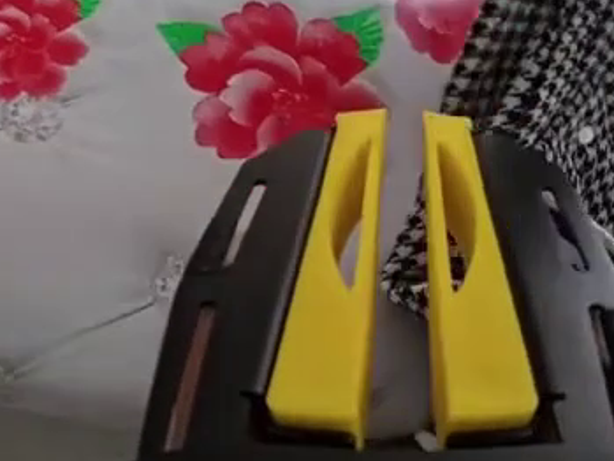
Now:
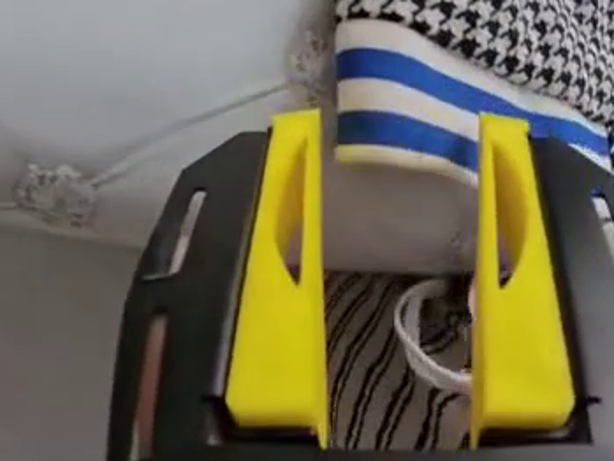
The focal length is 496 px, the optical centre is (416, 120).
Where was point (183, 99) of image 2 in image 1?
[75, 314]
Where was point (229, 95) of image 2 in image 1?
[110, 310]
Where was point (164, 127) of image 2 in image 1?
[62, 336]
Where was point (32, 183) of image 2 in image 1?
out of view
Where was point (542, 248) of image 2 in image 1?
moved
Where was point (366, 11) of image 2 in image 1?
hidden
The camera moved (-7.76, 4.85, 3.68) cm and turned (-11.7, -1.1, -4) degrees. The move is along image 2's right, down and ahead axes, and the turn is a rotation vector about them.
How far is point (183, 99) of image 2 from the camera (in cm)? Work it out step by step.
Same point in image 1: (75, 314)
Lens distortion: too large to triangulate
Depth ~ 17.5 cm
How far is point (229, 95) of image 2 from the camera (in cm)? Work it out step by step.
Same point in image 1: (110, 310)
Lens distortion: too large to triangulate
Depth ~ 18.5 cm
